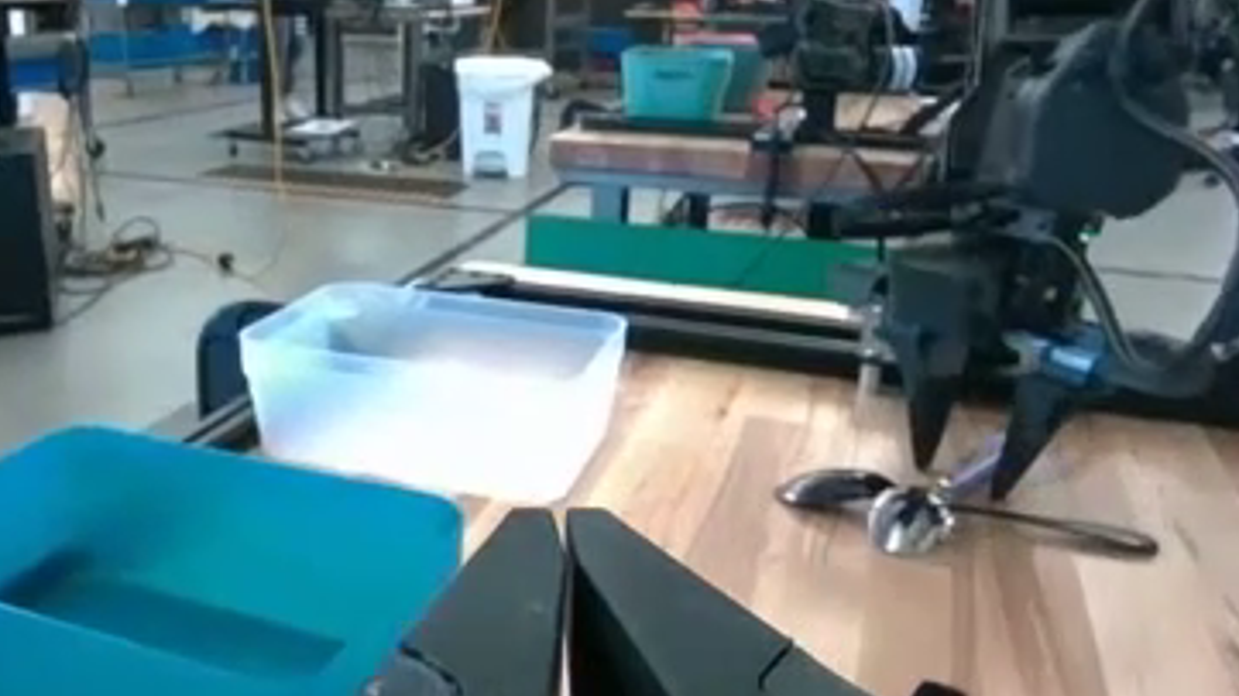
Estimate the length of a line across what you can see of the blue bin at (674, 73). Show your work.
Real size ≈ 18.0 cm
Edge pixels: (622, 82), (729, 82)
Apparent size = 729 - 622 = 107 px
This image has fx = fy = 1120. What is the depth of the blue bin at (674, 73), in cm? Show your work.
Distance from the camera = focal length · real size / apparent size = 1120 · 18.0 / 107 = 188.4 cm
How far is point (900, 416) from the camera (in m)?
0.671
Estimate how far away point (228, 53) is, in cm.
581.8
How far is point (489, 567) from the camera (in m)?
0.089
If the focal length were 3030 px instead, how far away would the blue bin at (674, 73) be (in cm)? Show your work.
Distance from the camera = focal length · real size / apparent size = 3030 · 18.0 / 107 = 509.7 cm
